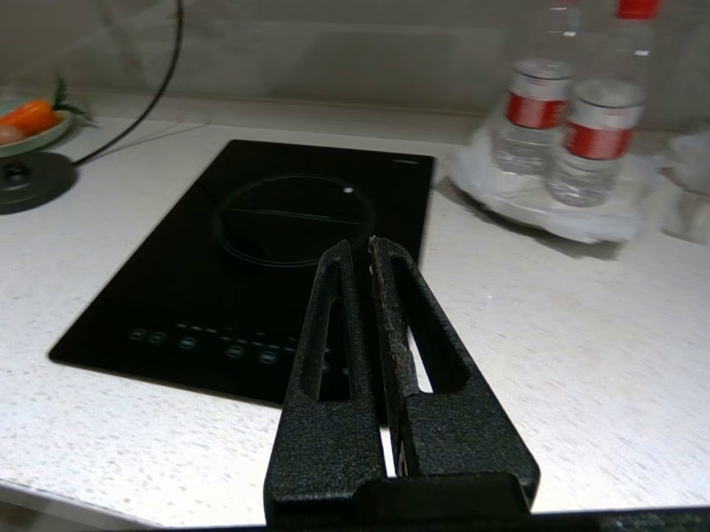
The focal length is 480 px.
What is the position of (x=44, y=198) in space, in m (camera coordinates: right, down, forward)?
(-0.407, -0.088, 0.599)

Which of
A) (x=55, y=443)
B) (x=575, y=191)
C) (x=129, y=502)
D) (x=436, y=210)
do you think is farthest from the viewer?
(x=436, y=210)

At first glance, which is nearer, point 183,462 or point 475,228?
point 183,462

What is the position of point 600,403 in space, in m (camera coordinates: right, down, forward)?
(0.195, 0.110, 0.387)

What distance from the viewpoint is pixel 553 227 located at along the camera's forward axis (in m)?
0.519

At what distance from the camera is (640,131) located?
0.682m

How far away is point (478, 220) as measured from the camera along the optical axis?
57.1 centimetres

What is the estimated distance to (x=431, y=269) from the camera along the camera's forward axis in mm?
505

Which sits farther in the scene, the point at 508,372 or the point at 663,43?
the point at 663,43

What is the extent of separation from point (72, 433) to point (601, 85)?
0.562 m

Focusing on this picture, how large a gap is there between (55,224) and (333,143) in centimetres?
38.9

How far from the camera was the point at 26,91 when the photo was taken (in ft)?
2.654

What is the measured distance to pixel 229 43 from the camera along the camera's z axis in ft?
2.298

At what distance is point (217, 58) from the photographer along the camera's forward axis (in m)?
0.719

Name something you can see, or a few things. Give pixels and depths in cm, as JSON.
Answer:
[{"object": "cooktop", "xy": [271, 243], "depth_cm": 53.0}]

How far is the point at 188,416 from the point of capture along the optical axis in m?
0.371

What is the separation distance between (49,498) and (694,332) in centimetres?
54.8

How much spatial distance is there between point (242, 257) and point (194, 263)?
52 millimetres
